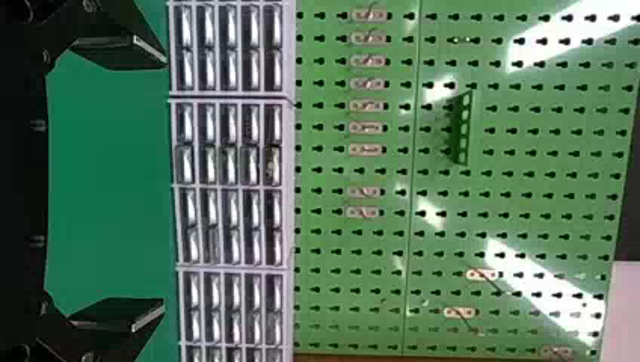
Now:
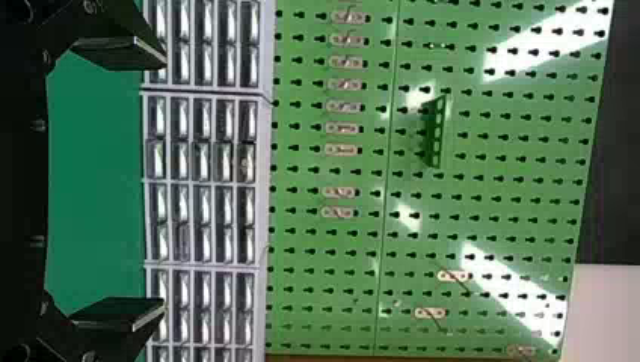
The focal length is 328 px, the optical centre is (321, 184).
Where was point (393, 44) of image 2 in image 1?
[415, 40]
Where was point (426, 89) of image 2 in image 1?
[451, 85]
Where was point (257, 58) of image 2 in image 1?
[280, 61]
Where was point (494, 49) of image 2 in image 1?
[522, 40]
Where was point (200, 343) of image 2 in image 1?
[231, 343]
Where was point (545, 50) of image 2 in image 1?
[577, 38]
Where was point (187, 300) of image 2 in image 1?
[218, 302]
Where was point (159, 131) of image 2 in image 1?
[187, 138]
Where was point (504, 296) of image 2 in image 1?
[537, 295]
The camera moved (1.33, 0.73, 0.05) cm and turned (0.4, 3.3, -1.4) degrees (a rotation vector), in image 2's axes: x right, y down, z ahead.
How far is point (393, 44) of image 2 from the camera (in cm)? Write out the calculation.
Match in image 1: (415, 40)
Lens distortion: small
Without the rotation = (415, 40) rotated by (-0.4, -3.3, 1.4) degrees = (398, 47)
Parallax in x = 398 - 393 = 5 px, too small to triangulate
Estimated depth ~ 74.2 cm
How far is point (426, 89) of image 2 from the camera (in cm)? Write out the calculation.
Match in image 1: (451, 85)
Lens distortion: small
Without the rotation = (451, 85) rotated by (-0.4, -3.3, 1.4) degrees = (432, 92)
Parallax in x = 432 - 426 = 6 px, too small to triangulate
Estimated depth ~ 76.4 cm
